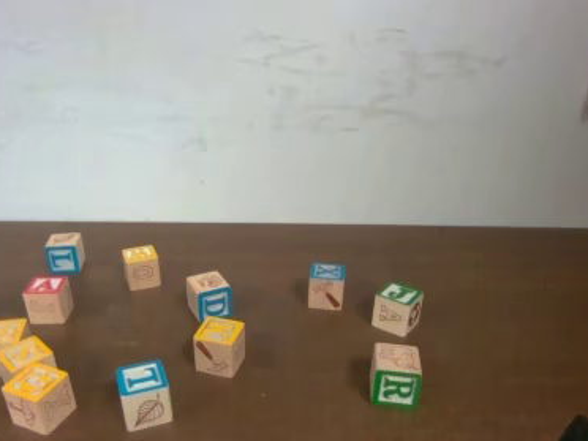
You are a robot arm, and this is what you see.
If the yellow-faced cube at (220, 332) were moved to the other side of the block at (38, 392), which way would it travel in the picture, right or left?
Left.
Suppose someone at the camera is told the block at (38, 392) is rightward of the yellow-faced cube at (220, 332). Were they told the truth?
No.
